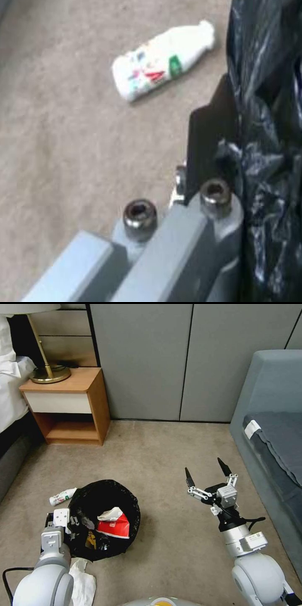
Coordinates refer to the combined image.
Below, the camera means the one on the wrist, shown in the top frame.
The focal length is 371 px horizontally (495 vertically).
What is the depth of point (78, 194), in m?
0.491
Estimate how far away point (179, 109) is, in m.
0.520
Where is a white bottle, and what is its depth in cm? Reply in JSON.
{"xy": [162, 60], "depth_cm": 50.6}
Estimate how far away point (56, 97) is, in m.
0.569
